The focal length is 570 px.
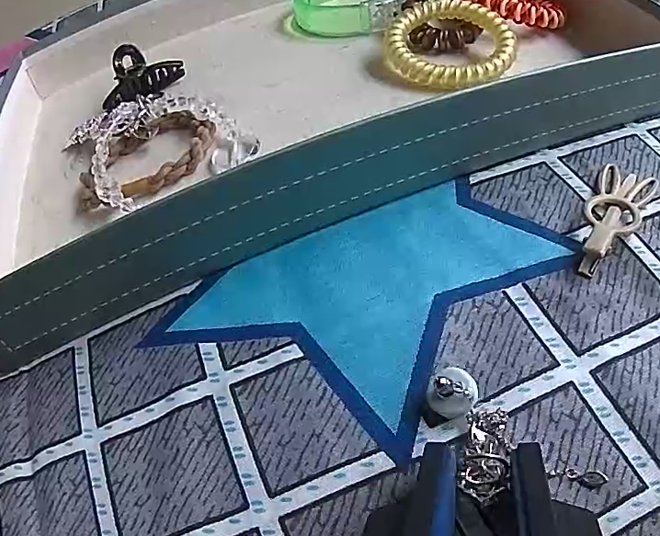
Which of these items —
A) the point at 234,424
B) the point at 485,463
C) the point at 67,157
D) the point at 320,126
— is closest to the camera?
the point at 485,463

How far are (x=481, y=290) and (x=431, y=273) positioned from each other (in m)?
0.016

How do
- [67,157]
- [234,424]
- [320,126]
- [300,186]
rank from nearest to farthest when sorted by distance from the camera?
1. [234,424]
2. [300,186]
3. [320,126]
4. [67,157]

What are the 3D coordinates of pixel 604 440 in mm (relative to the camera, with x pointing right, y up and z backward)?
(65, -42, -121)

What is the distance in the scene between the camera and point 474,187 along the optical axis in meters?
0.187

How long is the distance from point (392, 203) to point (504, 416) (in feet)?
0.278

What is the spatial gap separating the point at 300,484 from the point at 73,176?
179 mm

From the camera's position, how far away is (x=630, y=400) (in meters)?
0.126

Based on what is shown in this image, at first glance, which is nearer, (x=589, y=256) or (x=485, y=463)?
(x=485, y=463)

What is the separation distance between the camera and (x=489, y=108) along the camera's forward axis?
0.563ft

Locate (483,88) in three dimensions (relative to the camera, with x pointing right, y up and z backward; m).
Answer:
(0.045, 0.056, -0.164)

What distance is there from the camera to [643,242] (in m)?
0.158

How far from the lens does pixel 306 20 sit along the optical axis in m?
0.278

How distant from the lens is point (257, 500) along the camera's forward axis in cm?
13.1

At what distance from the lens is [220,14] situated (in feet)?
1.049

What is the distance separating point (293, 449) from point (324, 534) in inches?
0.94

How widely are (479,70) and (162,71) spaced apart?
0.494 feet

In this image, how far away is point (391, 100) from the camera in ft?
0.739

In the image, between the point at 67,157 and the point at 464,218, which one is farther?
the point at 67,157

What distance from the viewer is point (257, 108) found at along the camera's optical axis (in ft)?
0.784

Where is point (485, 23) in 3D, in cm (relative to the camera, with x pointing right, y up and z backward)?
(6.4, 11.1, -23.2)

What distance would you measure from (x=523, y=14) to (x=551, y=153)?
91 millimetres

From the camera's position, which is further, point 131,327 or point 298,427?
point 131,327
